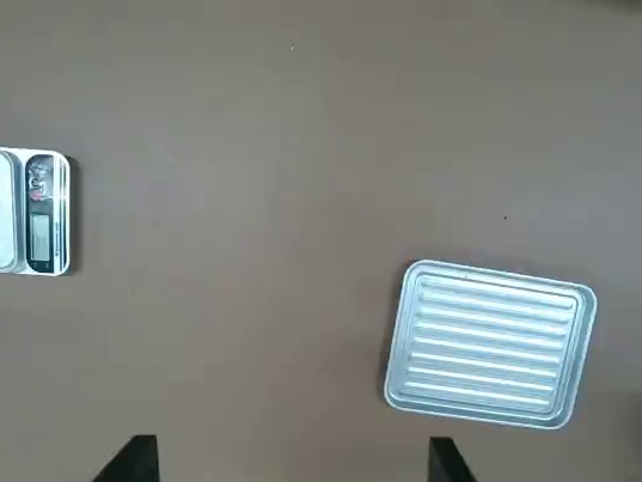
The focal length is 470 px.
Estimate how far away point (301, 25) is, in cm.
55.3
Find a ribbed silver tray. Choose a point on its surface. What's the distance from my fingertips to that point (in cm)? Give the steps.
Where the fingertips would meet: at (296, 444), depth ≈ 15.6 cm
Ribbed silver tray: at (490, 343), depth ≈ 61.0 cm
Forward = object depth - fingertip depth = 61.0 - 15.6 = 45.4 cm
Right of the fingertips ≈ 23.2 cm
Down from the fingertips ≈ 1.5 cm
Distance = √(forward² + right² + down²) = √(45.4² + 23.2² + 1.5²) = 51.0 cm
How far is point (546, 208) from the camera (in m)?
0.593
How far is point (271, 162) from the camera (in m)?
0.573
